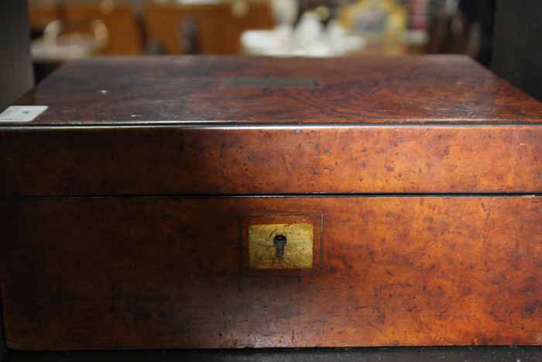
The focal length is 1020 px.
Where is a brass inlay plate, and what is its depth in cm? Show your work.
Pixel: (283, 249)
Endpoints: (248, 247), (313, 245)
Span in the image = sqrt((313 - 248)^2 + (247 - 245)^2) = 65 px
Physical span ≈ 3.8 cm
Distance from the camera = focal length * physical span / span in the image = 1020 * 3.8 / 65 = 59.6 cm
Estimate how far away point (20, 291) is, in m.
0.604
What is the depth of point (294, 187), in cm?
59.4
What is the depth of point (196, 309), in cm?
60.8
